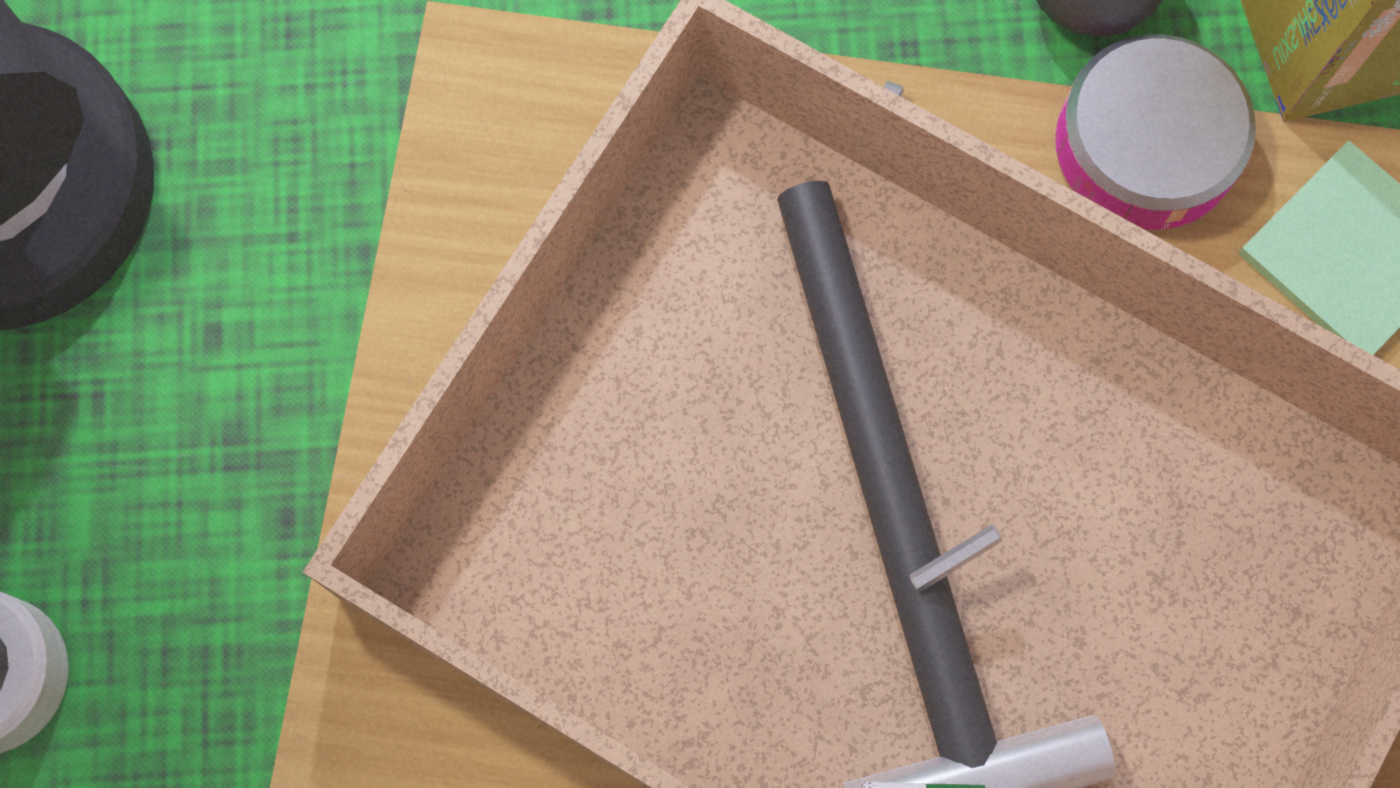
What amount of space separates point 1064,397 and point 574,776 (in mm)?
273

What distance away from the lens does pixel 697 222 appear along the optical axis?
33.29 inches

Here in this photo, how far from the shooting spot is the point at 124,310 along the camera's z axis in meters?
0.84

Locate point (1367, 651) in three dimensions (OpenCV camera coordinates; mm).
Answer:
(285, 110, 787)

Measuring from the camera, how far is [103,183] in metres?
0.82

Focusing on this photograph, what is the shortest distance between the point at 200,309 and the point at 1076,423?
39.9cm

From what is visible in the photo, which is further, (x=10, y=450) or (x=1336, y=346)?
(x=10, y=450)

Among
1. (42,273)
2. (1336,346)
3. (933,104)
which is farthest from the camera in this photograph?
(933,104)

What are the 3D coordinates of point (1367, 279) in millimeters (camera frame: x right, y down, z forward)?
(301, -52, 832)

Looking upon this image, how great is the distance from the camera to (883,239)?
84.3cm

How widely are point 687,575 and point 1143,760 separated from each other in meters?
0.21

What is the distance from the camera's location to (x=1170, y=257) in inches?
30.10

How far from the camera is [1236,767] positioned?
0.78m

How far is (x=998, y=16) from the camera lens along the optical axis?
0.88m

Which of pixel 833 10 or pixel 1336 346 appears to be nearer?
pixel 1336 346

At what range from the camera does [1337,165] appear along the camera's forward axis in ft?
2.77

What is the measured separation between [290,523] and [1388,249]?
509 mm
